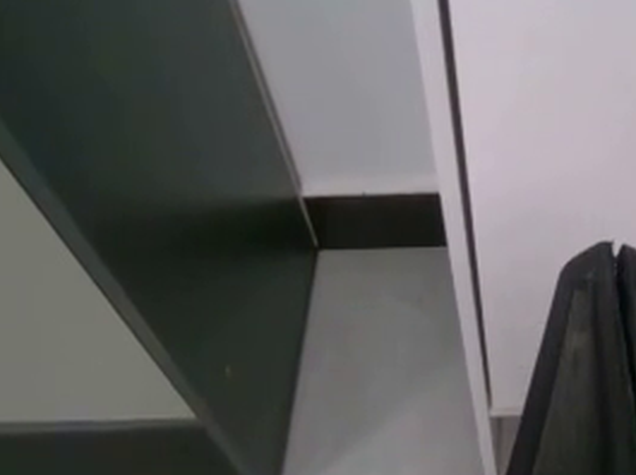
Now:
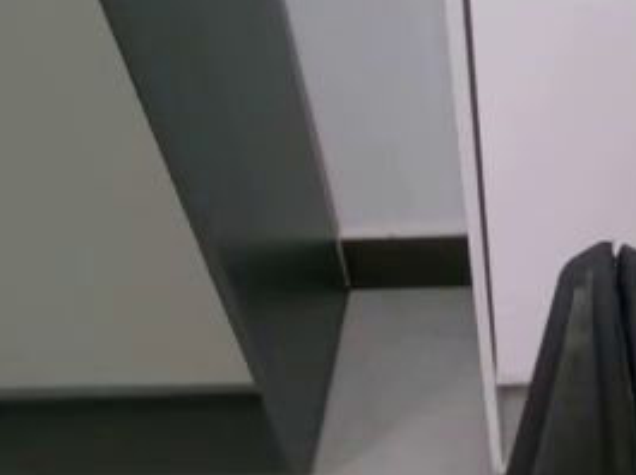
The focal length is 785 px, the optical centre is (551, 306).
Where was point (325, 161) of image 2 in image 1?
[278, 108]
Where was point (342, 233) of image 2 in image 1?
[304, 190]
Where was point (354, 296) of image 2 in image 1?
[323, 257]
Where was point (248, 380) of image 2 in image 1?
[190, 411]
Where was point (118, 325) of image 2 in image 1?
[18, 361]
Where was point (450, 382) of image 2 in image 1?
[436, 369]
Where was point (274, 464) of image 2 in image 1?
out of view
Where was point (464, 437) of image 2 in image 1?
[454, 440]
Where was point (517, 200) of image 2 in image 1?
[518, 234]
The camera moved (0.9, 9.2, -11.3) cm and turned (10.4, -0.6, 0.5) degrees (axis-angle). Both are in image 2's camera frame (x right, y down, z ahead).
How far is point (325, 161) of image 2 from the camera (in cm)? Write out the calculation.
In image 1: (278, 108)
Lens distortion: small
Without the rotation = (278, 108) rotated by (-10.4, 0.6, -0.5) degrees = (294, 257)
Shift in y = 257 - 161 = 96 px
Pixels from centre = 257 - 306 = -49 px
Depth = (focal length * move down - pixels from centre * move ahead) / shift = (785 * 9.2 - (-49) * (-11.3)) / 96 = (7222 - 553.7) / 96 = 6668.3 / 96 = 69.5 cm
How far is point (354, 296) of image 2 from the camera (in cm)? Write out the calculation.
In image 1: (323, 257)
Lens distortion: small
Without the rotation = (323, 257) rotated by (-10.4, 0.6, -0.5) degrees = (331, 402)
Shift in y = 402 - 296 = 106 px
Pixels from centre = 402 - 306 = 96 px
Depth = (focal length * move down - pixels from centre * move ahead) / shift = (785 * 9.2 - 96 * (-11.3)) / 106 = (7222 - (-1084.8)) / 106 = 8306.8 / 106 = 78.4 cm
